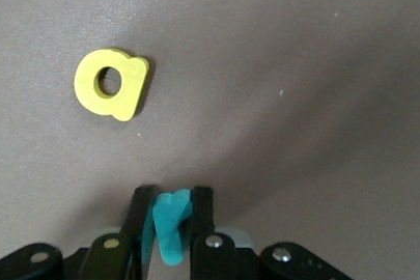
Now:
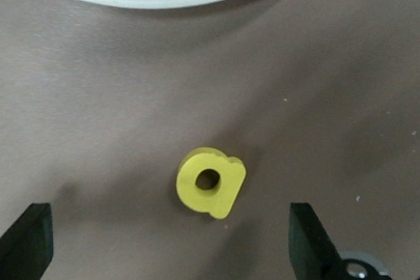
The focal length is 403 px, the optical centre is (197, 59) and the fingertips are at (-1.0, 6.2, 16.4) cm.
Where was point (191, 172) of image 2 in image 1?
[88, 71]
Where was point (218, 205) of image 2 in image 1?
[121, 106]
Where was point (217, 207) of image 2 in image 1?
[120, 109]
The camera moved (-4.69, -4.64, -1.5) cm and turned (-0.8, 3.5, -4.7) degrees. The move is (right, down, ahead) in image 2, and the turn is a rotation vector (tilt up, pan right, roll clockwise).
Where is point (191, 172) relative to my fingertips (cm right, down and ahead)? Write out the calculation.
In image 1: (88, 71)
Lens distortion: small
With the camera's turn undone = (88, 71) rotated by (0.8, -3.5, 4.7) degrees = (61, 55)
Parallax in x = 61 - 191 = -130 px
Pixels from centre = 61 - 197 = -136 px
Depth = (focal length × move right - pixels from centre × move ahead) / parallax = (403 × (-4.69) - (-136) × (-1.5)) / (-130) = (-1890.07 - 204) / (-130) = -2094.07 / (-130) = 16.1 cm
Right of the camera = (x - centre x) × depth / focal length = (191 - 197) × 16.1 / 403 = -0.2 cm
Down from the camera = (y - centre y) × depth / focal length = (172 - 59) × 16.1 / 403 = 4.5 cm
From the fingertips = (right, down, depth) - fingertips = (-0.2, 4.5, 16.1) - (-1.0, 6.2, 16.4) = (0.8, -1.7, -0.3) cm
Between the fingers? maybe
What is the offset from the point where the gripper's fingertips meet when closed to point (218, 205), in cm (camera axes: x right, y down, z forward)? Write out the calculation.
In image 1: (121, 106)
Lens distortion: small
With the camera's turn undone = (121, 106) rotated by (0.8, -3.5, 4.7) degrees = (92, 93)
Parallax in x = 92 - 218 = -126 px
Pixels from centre = 92 - 197 = -105 px
Depth = (focal length × move right - pixels from centre × move ahead) / parallax = (403 × (-4.69) - (-105) × (-1.5)) / (-126) = (-1890.07 - 157.5) / (-126) = -2047.57 / (-126) = 16.3 cm
Right of the camera = (x - centre x) × depth / focal length = (218 - 197) × 16.3 / 403 = 0.8 cm
Down from the camera = (y - centre y) × depth / focal length = (205 - 59) × 16.3 / 403 = 5.9 cm
From the fingertips = (right, down, depth) - fingertips = (0.8, 5.9, 16.3) - (-1.0, 6.2, 16.4) = (1.8, -0.3, -0.1) cm
Between the fingers? yes
